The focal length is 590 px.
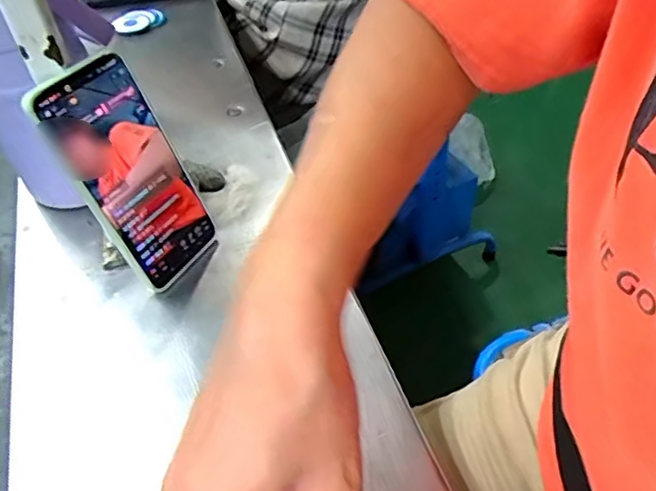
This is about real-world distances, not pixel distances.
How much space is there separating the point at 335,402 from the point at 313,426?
1.1 cm

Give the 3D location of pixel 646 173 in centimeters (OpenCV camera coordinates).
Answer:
(9.5, -2.1, 16.8)

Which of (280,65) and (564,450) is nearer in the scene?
(564,450)

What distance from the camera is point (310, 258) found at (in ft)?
0.691

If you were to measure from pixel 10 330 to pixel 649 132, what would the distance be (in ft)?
1.522

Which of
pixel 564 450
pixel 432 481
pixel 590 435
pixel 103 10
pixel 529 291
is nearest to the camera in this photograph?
pixel 590 435

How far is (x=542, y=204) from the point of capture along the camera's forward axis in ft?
4.226

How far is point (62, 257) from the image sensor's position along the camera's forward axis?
497mm

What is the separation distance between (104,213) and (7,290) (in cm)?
16.6

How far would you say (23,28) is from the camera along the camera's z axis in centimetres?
36.1

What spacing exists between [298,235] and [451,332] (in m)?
1.179

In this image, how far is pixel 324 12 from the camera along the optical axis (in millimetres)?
852

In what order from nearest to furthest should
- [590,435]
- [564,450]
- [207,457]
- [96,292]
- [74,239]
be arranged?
[207,457] < [590,435] < [564,450] < [96,292] < [74,239]

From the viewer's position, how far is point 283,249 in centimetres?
22.0

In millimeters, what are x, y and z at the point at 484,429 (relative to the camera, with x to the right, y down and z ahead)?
(107, 126, 392)

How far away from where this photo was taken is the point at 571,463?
12.23 inches

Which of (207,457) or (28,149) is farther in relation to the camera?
(28,149)

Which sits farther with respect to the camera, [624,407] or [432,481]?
[432,481]

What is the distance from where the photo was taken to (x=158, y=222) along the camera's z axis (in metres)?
0.445

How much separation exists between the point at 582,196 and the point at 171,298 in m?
0.316

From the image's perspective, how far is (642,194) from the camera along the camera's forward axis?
170 millimetres

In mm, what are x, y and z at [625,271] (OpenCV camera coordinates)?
(98, 9, 186)

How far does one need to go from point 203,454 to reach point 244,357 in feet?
0.107
